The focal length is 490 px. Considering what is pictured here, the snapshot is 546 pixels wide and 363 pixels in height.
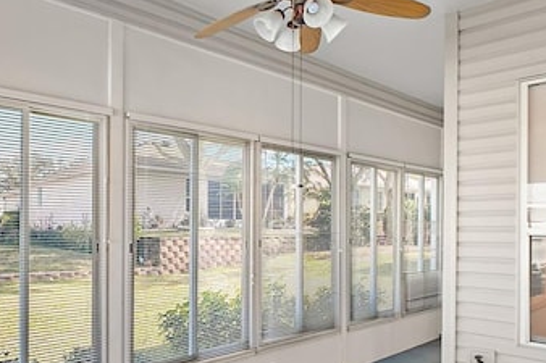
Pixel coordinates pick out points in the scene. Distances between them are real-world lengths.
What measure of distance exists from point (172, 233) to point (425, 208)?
13.5 ft

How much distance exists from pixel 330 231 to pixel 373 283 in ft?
3.21

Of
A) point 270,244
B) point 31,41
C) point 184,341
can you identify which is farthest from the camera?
point 270,244

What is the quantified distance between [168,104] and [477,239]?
2.44 m

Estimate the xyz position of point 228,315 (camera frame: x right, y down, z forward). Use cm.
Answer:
(-36, 107, 386)

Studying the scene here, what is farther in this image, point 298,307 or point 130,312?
point 298,307

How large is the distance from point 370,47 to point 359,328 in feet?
8.99

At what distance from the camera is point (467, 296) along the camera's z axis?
392 centimetres

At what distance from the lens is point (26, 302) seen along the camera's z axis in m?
2.55

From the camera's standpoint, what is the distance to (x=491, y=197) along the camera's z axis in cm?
391

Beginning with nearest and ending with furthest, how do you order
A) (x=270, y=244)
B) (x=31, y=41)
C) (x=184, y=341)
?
1. (x=31, y=41)
2. (x=184, y=341)
3. (x=270, y=244)

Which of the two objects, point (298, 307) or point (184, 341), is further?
point (298, 307)

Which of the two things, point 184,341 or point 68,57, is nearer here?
point 68,57

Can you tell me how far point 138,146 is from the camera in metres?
3.27

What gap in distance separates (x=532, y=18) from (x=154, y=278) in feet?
10.3

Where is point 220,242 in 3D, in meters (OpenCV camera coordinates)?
(-0.42, 0.48, 3.83)

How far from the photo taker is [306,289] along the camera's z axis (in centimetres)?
468

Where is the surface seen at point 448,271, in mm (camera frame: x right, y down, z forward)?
(1282, 697, 3991)

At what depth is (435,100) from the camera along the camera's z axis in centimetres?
669

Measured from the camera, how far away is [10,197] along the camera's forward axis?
253cm

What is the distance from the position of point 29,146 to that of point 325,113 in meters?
3.02

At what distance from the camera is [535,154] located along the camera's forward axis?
3797mm

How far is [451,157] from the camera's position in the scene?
4087 mm
